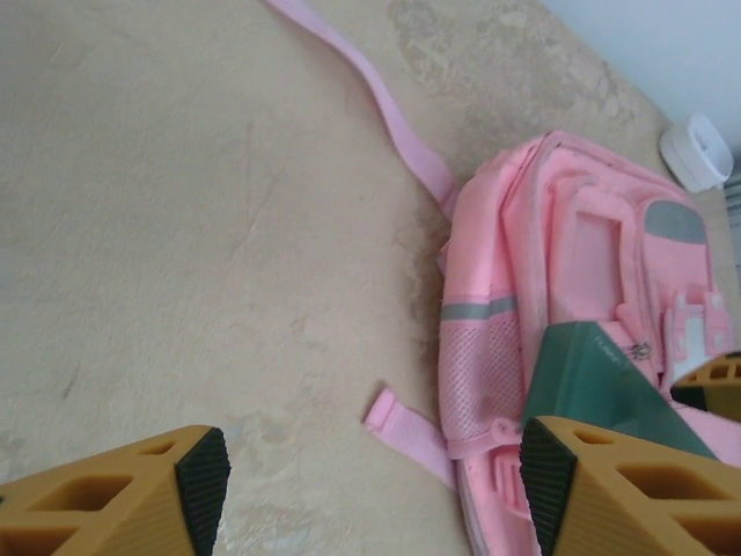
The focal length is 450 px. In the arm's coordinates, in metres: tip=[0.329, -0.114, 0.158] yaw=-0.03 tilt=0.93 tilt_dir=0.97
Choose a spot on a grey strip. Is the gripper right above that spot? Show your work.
Grey strip: at (673, 220)
Where the gripper would land: (185, 420)
Error right in the image ≈ 0.362 m
Error up in the image ≈ 0.162 m
Image right, in the arm's axes = (cos(yaw), sin(yaw)) = (cos(-0.03), sin(-0.03)) = (1.000, -0.030)
Image up, in the arm's axes = (-sin(yaw), cos(yaw)) = (0.030, 1.000)
Move = error right × image right + error up × image up = 0.362 × (1.000, -0.030) + 0.162 × (0.030, 1.000) = (0.367, 0.151) m
Goal = tip + move = (0.329, -0.114) + (0.367, 0.151) = (0.696, 0.037) m
Length of the move = √(0.367² + 0.151²) = 0.397 m
Lined up (within 0.02 m)? 0.397 ≥ 0.02, so no
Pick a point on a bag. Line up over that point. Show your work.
Bag: at (567, 232)
Where the gripper would land: (185, 420)
Error right in the image ≈ 0.196 m
Error up in the image ≈ 0.112 m
Image right, in the arm's axes = (cos(yaw), sin(yaw)) = (cos(-0.03), sin(-0.03)) = (1.000, -0.030)
Image up, in the arm's axes = (-sin(yaw), cos(yaw)) = (0.030, 1.000)
Move = error right × image right + error up × image up = 0.196 × (1.000, -0.030) + 0.112 × (0.030, 1.000) = (0.199, 0.106) m
Goal = tip + move = (0.329, -0.114) + (0.199, 0.106) = (0.528, -0.008) m
Length of the move = √(0.199² + 0.106²) = 0.225 m
Lined up to begin with (within 0.02 m)? 0.225 ≥ 0.02, so no
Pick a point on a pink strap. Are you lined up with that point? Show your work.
Pink strap: at (400, 428)
Where the gripper would land: (185, 420)
Error right in the image ≈ 0.123 m
Error up in the image ≈ -0.005 m
Image right, in the arm's axes = (cos(yaw), sin(yaw)) = (cos(-0.03), sin(-0.03)) = (1.000, -0.030)
Image up, in the arm's axes = (-sin(yaw), cos(yaw)) = (0.030, 1.000)
Move = error right × image right + error up × image up = 0.123 × (1.000, -0.030) + (-0.005) × (0.030, 1.000) = (0.123, -0.009) m
Goal = tip + move = (0.329, -0.114) + (0.123, -0.009) = (0.452, -0.123) m
Length of the move = √(0.123² + (-0.009)²) = 0.123 m
Lined up (within 0.02 m)? 0.123 ≥ 0.02, so no
